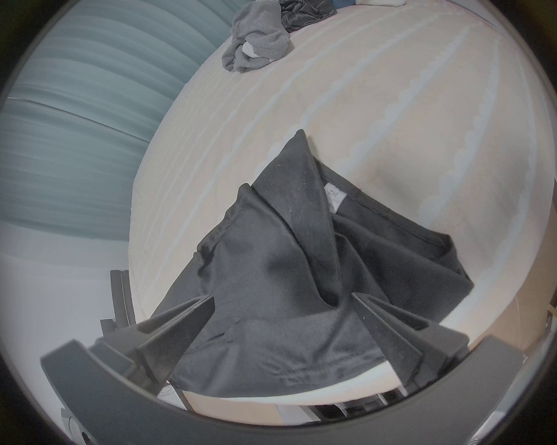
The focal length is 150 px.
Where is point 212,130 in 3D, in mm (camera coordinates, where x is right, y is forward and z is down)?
(-133, 259, -185)

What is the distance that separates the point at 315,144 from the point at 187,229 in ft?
0.826

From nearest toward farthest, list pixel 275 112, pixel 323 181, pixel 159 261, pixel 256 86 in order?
pixel 323 181 < pixel 275 112 < pixel 256 86 < pixel 159 261

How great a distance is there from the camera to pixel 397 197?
0.327 ft

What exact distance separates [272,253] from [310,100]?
184 mm

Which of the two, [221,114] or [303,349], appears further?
[221,114]

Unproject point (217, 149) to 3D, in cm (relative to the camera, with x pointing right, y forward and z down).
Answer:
(-10.6, 23.5, -12.6)

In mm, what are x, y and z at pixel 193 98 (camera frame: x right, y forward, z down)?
(-329, 428, -480)

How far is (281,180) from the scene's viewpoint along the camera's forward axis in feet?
0.491

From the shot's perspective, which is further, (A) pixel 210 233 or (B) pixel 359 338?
(A) pixel 210 233

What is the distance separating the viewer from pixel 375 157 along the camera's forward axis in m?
0.112

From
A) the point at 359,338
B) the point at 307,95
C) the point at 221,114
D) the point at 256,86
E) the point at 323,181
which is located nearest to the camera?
the point at 359,338

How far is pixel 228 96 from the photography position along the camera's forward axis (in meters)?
0.258

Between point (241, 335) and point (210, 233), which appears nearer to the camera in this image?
point (241, 335)

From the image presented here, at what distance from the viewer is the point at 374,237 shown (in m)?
0.101

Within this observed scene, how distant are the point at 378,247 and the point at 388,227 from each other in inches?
0.71

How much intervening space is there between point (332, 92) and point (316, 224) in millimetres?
160

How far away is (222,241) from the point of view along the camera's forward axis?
0.188 metres

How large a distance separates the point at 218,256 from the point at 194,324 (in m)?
0.129

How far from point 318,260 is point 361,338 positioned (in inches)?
2.74

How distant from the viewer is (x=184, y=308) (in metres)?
0.066

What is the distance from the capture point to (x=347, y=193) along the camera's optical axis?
11.8cm

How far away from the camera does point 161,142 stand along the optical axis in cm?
56.8
